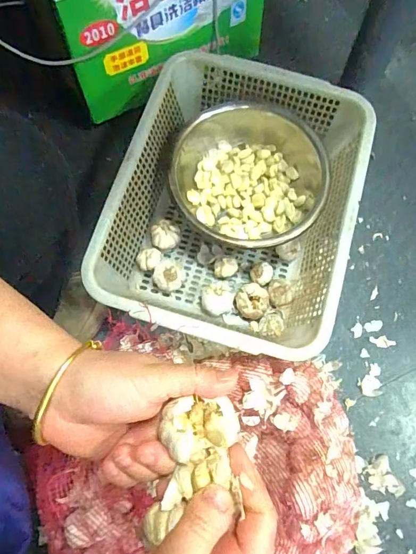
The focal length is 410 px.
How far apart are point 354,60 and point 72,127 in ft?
1.780

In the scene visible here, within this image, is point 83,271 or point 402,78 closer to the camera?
point 83,271

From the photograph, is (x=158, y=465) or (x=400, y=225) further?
(x=400, y=225)

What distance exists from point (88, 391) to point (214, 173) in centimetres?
60.8

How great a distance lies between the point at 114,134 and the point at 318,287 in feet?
1.645

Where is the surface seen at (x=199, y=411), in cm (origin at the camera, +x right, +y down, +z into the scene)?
(-0.5, 8.5, 25.9)

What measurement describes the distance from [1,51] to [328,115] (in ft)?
1.808

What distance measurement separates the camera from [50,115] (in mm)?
783

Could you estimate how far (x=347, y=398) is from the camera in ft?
2.243

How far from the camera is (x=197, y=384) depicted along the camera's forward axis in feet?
0.828

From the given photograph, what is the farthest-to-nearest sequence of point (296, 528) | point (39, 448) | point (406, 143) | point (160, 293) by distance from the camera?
point (406, 143) > point (160, 293) > point (39, 448) > point (296, 528)

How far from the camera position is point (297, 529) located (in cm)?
51.2

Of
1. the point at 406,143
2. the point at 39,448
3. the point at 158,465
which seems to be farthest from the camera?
the point at 406,143

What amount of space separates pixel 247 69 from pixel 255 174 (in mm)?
179

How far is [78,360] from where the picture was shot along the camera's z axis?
0.255 metres

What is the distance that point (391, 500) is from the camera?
25.23 inches

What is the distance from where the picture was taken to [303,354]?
57.4 cm

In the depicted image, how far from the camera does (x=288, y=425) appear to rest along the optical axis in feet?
1.842

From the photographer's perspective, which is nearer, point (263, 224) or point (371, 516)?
point (371, 516)

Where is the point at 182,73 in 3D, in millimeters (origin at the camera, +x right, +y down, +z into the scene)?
(-45, -366, 740)

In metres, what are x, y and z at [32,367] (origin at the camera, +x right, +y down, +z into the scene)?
(-0.109, 0.056, 0.255)

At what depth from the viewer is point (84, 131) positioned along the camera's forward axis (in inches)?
32.36

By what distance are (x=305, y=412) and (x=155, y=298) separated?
0.314 m
